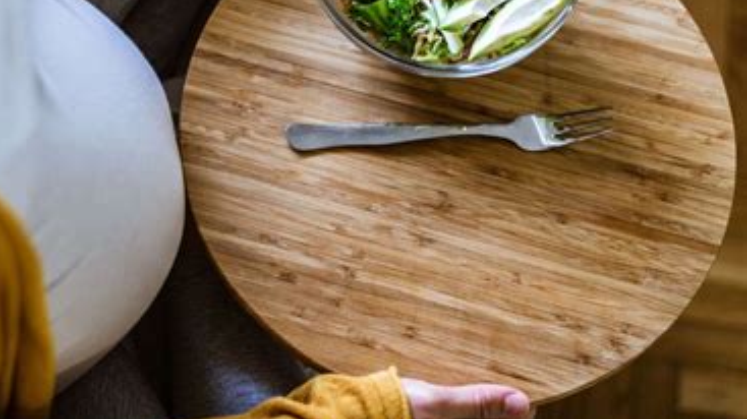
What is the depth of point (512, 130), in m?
0.906
